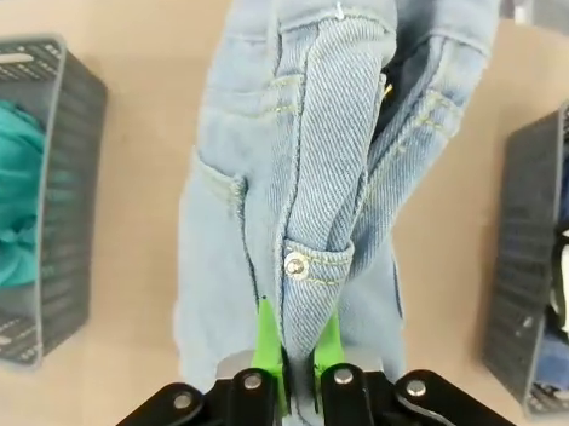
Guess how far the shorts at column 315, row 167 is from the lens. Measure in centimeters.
10.8 centimeters
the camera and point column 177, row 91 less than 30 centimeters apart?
no
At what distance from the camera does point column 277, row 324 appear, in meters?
0.121 meters
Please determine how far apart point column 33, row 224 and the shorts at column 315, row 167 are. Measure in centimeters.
42.7 centimeters
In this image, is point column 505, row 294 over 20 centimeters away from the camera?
yes
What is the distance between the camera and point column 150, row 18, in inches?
18.2 inches
